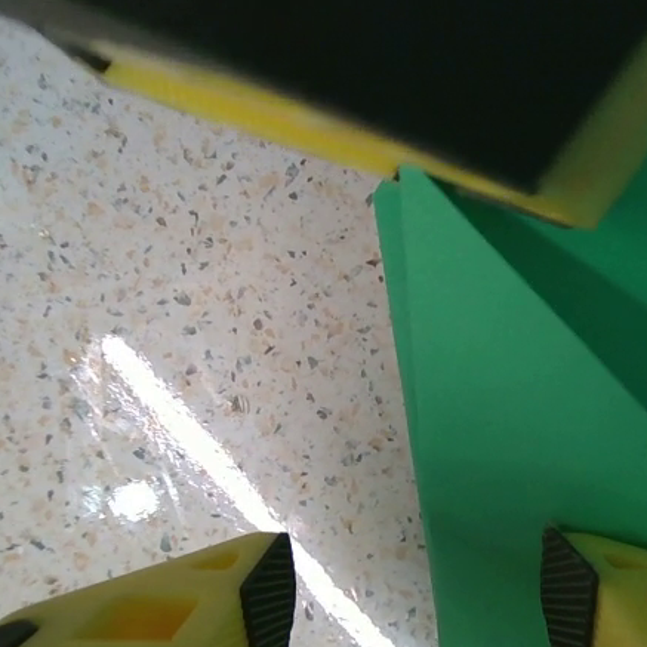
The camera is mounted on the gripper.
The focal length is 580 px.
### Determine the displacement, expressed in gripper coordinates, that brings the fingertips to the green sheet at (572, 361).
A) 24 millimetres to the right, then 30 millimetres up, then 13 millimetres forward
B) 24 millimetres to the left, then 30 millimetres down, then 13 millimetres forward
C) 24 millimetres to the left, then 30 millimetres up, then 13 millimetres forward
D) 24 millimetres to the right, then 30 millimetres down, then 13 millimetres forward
A

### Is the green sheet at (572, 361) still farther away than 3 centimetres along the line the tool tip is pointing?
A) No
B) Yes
A

